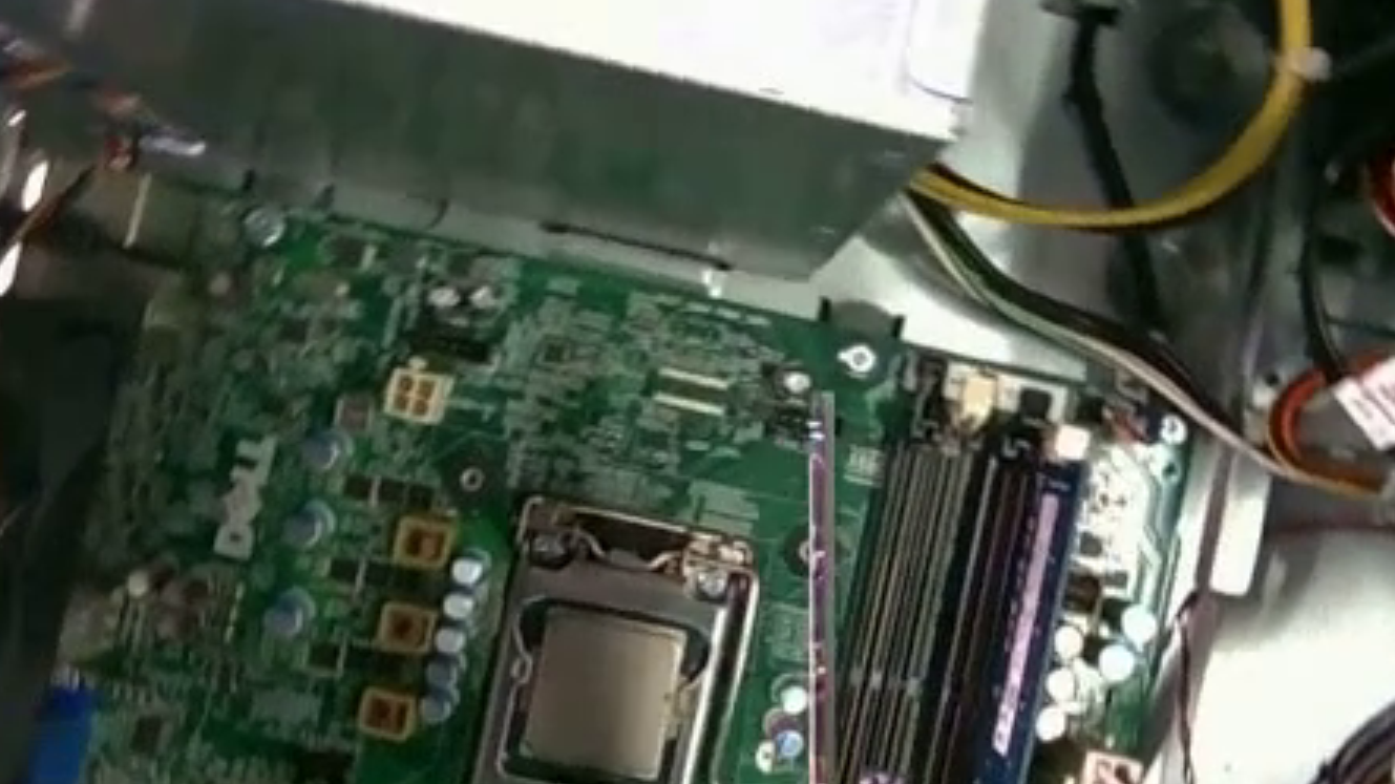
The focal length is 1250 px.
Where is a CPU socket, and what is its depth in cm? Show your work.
Pixel: (628, 609)
Opposite edges: (496, 660), (725, 706)
Apparent span = √((725 - 496)² + (706 - 660)²) = 234 px
Physical span ≈ 4.9 cm
Distance = focal length × physical span / apparent span = 1250 × 4.9 / 234 = 26.2 cm
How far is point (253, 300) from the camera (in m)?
0.27
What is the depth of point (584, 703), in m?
0.26
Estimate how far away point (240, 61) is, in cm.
17.4
